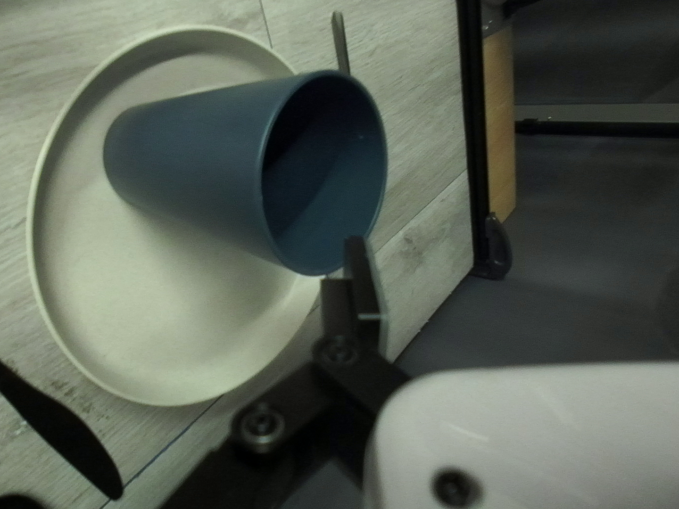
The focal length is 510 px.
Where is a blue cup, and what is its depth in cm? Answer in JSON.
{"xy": [252, 158], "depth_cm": 19.5}
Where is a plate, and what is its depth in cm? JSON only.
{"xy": [174, 313], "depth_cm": 35.6}
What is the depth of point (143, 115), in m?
0.279
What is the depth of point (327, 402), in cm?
10.5
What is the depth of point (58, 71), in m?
0.274
